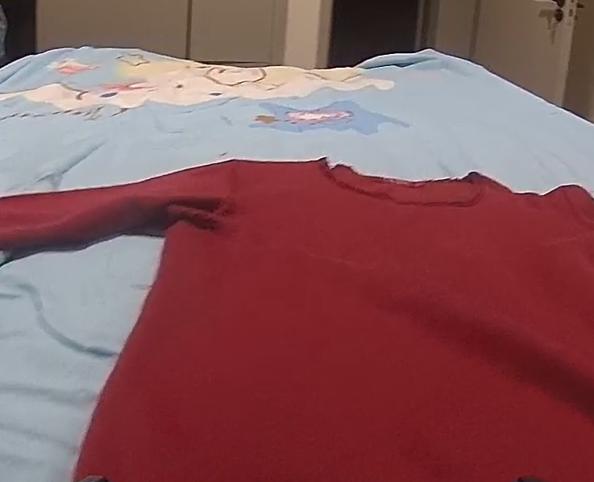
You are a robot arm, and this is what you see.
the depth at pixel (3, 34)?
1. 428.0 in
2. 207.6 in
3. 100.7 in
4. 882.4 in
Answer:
3
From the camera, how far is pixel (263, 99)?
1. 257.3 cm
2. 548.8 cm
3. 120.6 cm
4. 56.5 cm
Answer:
3
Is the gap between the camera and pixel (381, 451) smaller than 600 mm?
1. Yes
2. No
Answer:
1
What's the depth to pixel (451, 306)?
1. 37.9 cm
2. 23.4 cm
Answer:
1
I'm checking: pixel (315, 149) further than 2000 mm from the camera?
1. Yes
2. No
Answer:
2
